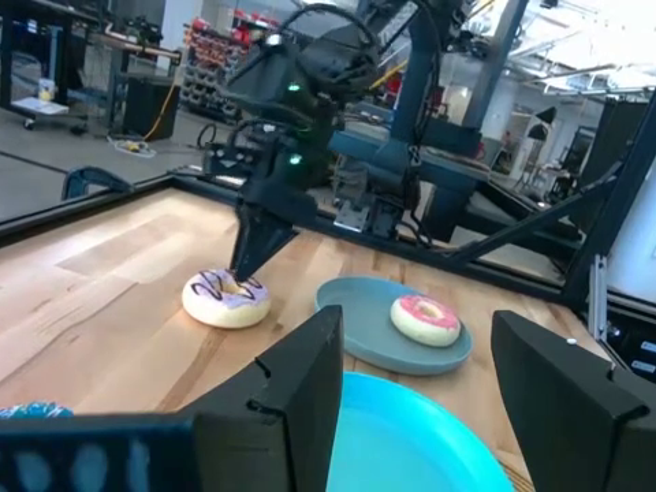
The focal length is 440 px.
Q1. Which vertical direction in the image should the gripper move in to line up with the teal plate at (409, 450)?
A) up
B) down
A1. B)

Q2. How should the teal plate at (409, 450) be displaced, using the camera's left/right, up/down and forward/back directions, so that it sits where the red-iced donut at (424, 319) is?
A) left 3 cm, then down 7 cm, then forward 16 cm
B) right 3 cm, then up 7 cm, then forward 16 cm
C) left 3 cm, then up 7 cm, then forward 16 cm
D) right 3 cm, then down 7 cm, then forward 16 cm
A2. B)

